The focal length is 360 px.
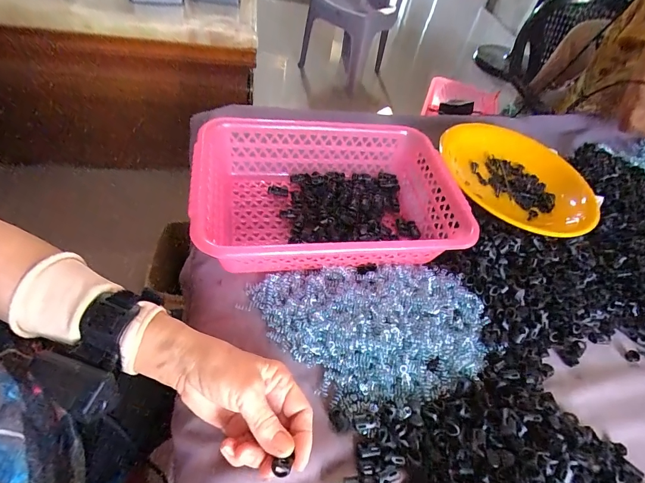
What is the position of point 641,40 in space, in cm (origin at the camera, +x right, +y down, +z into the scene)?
(60.8, -38.3, 68.9)

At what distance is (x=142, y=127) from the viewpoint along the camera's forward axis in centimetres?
89.9

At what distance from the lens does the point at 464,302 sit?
403mm

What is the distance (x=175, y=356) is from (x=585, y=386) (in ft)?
1.344

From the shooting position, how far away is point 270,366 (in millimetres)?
301

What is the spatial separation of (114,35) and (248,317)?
0.825m

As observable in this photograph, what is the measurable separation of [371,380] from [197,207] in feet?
0.789

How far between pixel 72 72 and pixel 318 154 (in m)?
0.679

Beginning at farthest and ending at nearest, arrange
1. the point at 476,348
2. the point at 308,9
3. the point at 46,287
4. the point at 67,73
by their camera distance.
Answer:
the point at 308,9 > the point at 67,73 > the point at 476,348 > the point at 46,287

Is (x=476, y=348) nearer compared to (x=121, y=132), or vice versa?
(x=476, y=348)

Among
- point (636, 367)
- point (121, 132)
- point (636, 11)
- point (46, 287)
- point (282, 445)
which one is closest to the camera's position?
point (282, 445)

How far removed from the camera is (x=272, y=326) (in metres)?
0.368

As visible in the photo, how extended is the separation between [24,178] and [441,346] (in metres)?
1.006

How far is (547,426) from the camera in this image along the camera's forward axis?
1.026 ft

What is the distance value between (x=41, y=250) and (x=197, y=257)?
13.6 centimetres

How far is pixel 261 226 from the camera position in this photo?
1.480 ft

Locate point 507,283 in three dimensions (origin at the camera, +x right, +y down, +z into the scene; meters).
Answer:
(0.214, 0.049, 0.420)

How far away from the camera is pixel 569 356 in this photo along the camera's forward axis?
400 millimetres

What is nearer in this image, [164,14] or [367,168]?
[367,168]

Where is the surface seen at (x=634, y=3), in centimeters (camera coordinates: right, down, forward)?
(62.6, -47.9, 72.6)

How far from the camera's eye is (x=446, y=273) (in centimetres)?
42.2

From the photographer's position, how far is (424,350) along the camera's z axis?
35.4cm

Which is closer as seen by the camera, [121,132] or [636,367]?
[636,367]
